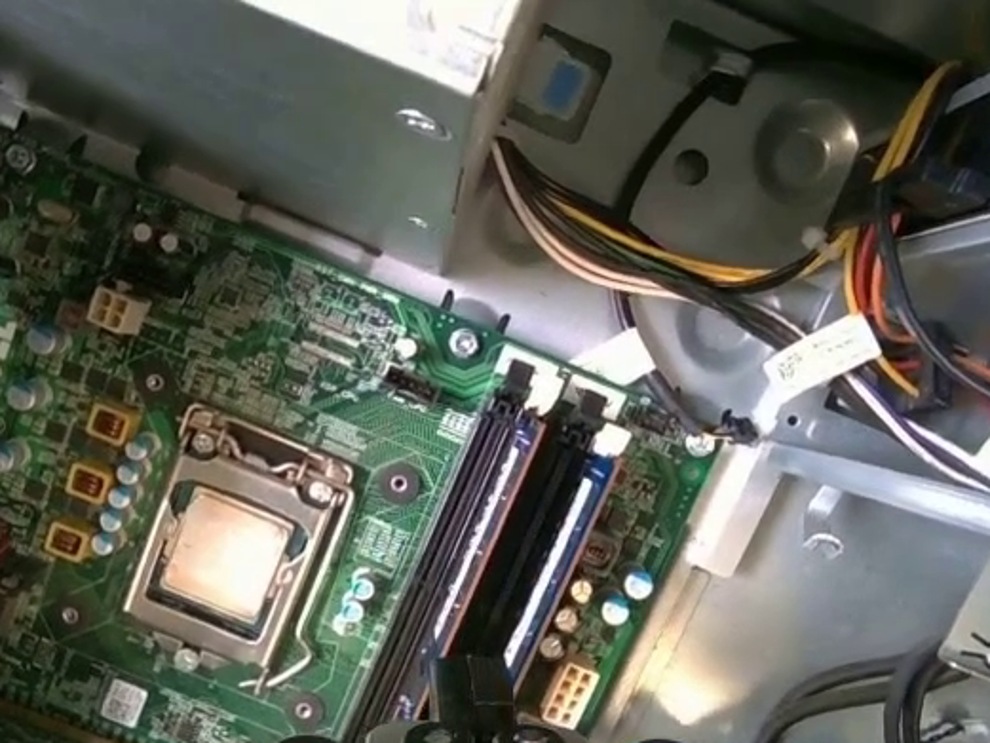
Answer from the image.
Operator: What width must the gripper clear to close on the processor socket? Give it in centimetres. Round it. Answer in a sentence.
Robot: The processor socket has a width of 5cm.
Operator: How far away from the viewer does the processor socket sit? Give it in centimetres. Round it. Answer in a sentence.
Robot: The camera sees the processor socket at a depth of 21cm.
